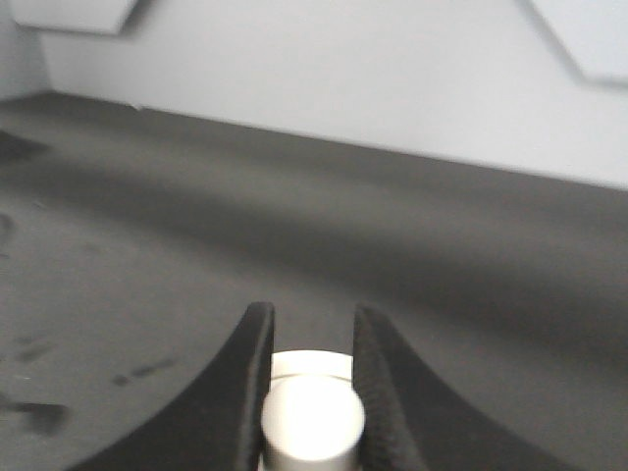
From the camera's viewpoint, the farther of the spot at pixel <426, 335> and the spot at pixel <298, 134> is the spot at pixel <298, 134>.
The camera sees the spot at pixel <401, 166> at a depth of 66.6 centimetres.
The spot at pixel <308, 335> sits 35.3 centimetres from the camera.
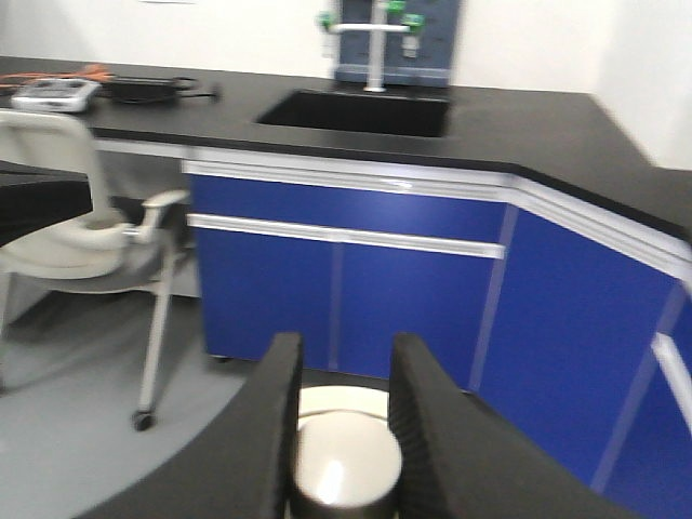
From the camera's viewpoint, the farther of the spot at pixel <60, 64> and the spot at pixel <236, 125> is the spot at pixel <60, 64>.
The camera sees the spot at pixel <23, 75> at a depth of 171.8 centimetres.
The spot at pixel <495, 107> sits 149.6 centimetres from the camera.
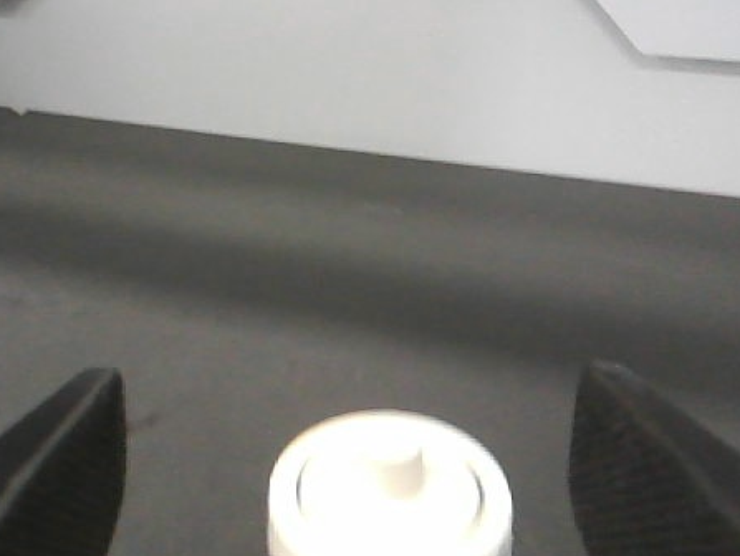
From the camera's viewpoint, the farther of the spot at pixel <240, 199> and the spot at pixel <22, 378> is the spot at pixel <240, 199>.
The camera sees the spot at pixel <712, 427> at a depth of 46.7 centimetres.
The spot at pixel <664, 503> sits 9.5 centimetres from the camera.
